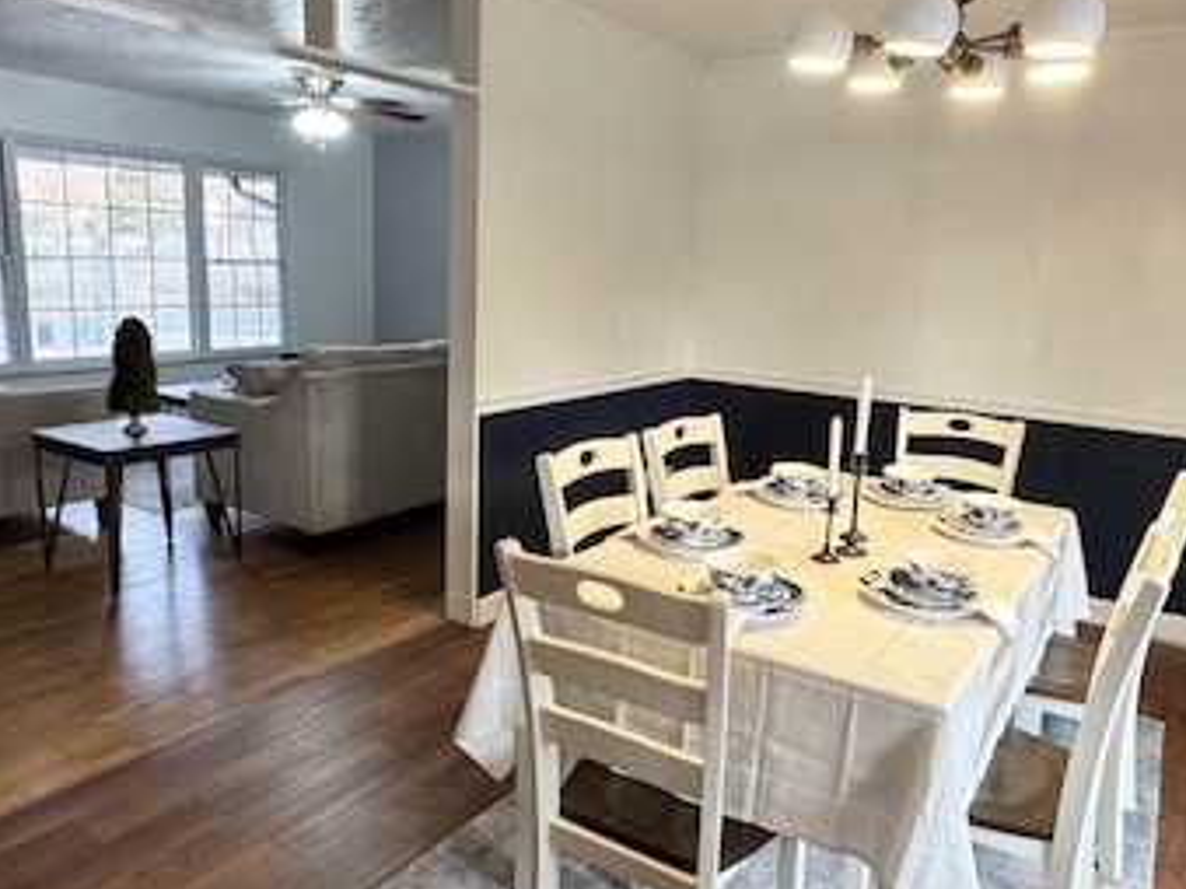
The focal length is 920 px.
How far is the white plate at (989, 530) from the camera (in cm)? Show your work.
Edge pixels: (936, 528), (1029, 533)
Actual span ≈ 23.8 cm
Apparent span = √((1029 − 936)² + (533 − 528)²) = 93 px
Depth = focal length × actual span / apparent span = 920 × 23.8 / 93 = 235.4 cm
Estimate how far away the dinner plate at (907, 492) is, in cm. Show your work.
Edge pixels: (867, 488), (946, 501)
Actual span ≈ 23.5 cm
Apparent span = √((946 − 867)² + (501 − 488)²) = 80 px
Depth = focal length × actual span / apparent span = 920 × 23.5 / 80 = 270.2 cm
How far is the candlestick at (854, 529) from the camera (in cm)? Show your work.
Edge pixels: (856, 452), (856, 557)
Actual span ≈ 25.6 cm
Apparent span = 557 − 452 = 105 px
Depth = focal length × actual span / apparent span = 920 × 25.6 / 105 = 224.3 cm
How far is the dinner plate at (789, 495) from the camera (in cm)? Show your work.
Edge pixels: (752, 490), (827, 496)
Actual span ≈ 21.7 cm
Apparent span = √((827 − 752)² + (496 − 490)²) = 75 px
Depth = focal length × actual span / apparent span = 920 × 21.7 / 75 = 266.2 cm
